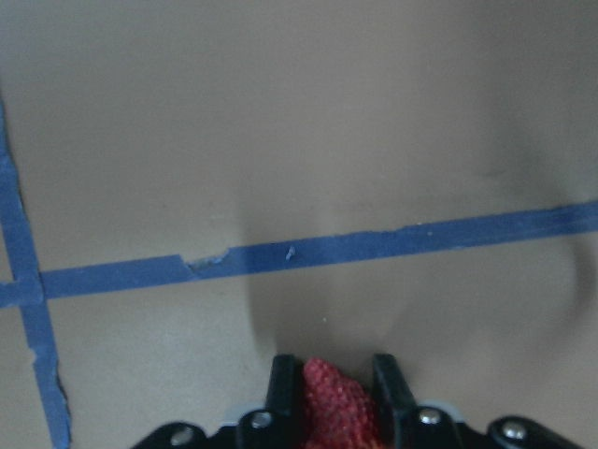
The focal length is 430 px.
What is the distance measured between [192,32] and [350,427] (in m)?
0.132

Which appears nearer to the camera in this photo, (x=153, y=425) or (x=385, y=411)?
(x=385, y=411)

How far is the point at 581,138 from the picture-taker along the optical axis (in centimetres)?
14.0

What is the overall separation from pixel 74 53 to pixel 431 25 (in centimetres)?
11.3

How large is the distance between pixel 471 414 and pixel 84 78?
6.93 inches

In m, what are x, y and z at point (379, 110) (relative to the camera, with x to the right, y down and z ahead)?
(0.026, -0.037, 0.140)

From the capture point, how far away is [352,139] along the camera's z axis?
141 millimetres

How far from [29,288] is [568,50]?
7.66 inches

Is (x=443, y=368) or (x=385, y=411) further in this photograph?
(x=443, y=368)

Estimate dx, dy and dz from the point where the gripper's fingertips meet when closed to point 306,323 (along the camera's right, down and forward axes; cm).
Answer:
(-1.0, -2.4, -0.9)

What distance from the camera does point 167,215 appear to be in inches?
5.74

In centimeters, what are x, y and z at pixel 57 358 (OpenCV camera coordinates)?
(-8.7, 4.7, 15.5)

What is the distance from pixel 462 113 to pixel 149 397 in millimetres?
146

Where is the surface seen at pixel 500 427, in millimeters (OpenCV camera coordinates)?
(49, 49, 106)

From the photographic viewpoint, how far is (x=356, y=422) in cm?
13.4

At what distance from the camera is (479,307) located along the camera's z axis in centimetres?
15.1

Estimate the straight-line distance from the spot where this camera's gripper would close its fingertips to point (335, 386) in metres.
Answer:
0.018

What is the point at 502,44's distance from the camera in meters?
0.136

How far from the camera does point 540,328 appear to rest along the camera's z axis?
15.2 centimetres

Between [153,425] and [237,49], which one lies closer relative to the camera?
[237,49]

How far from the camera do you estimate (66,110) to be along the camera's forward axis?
0.140 metres

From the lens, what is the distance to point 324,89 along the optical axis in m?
0.139

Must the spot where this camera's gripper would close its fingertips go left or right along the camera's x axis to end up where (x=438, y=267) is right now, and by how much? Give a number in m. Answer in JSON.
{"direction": "right", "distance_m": 0.035}

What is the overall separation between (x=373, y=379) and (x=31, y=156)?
13.9 centimetres
